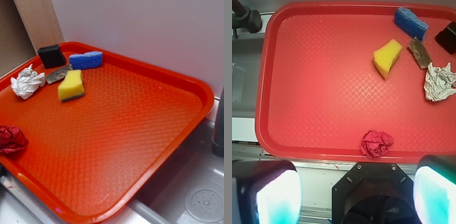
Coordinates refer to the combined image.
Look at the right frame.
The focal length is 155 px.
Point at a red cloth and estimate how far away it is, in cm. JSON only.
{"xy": [377, 144], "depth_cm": 26.3}
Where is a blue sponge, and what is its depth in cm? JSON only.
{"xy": [411, 23], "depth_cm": 28.4}
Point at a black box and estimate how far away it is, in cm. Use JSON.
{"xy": [452, 38], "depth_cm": 26.7}
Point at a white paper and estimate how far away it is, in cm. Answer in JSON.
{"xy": [440, 82], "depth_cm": 27.6}
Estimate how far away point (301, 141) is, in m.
0.292
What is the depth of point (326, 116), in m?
0.295
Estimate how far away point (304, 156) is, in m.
0.279
